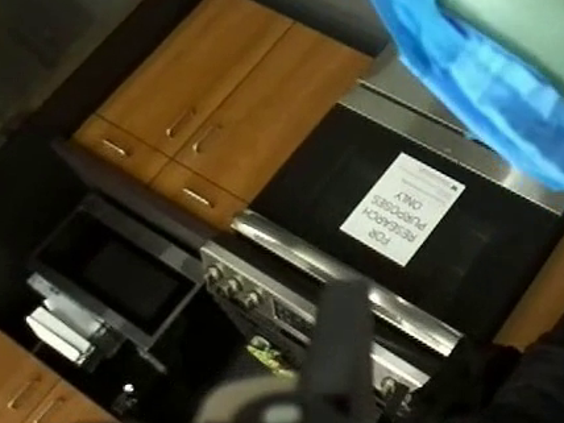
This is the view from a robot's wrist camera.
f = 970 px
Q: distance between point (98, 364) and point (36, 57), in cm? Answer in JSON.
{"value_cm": 85.0}
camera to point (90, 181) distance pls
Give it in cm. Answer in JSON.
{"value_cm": 279.1}
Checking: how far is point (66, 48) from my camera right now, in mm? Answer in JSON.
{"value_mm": 2789}
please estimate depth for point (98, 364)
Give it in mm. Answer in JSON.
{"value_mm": 2709}
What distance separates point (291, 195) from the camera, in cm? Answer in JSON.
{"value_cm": 238.3}
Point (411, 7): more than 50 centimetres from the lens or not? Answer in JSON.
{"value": false}
